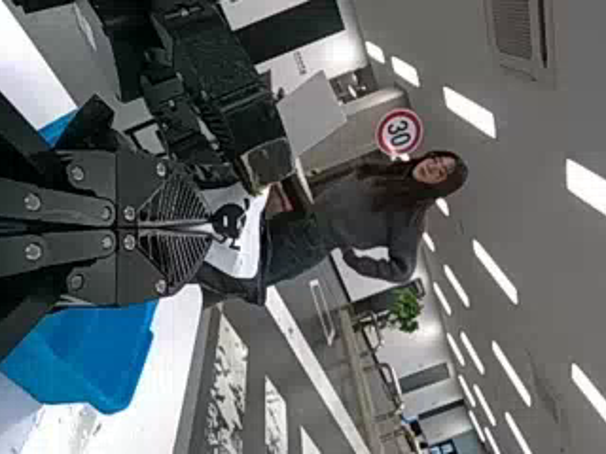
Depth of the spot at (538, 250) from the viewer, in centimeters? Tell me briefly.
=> The spot at (538, 250) appears at a camera distance of 379.2 cm.
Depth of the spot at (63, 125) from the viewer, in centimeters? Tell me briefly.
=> The spot at (63, 125) appears at a camera distance of 48.5 cm.
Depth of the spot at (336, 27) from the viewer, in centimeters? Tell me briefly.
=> The spot at (336, 27) appears at a camera distance of 733.2 cm.
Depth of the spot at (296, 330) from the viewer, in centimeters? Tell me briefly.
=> The spot at (296, 330) appears at a camera distance of 478.7 cm.
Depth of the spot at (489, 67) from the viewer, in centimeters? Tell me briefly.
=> The spot at (489, 67) appears at a camera distance of 351.3 cm.
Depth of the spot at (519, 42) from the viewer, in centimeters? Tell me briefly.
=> The spot at (519, 42) appears at a camera distance of 289.8 cm.
